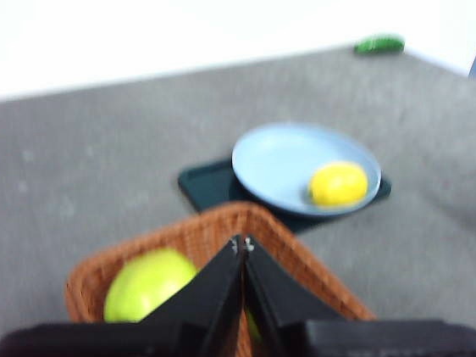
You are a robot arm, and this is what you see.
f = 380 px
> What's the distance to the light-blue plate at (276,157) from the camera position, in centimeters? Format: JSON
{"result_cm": 59.0}
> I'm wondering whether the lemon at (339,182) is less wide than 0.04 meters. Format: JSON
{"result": false}
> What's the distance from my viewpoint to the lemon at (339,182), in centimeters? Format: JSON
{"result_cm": 46.2}
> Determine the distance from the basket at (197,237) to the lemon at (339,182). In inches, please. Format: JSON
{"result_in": 7.4}
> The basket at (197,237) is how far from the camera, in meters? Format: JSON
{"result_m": 0.377}
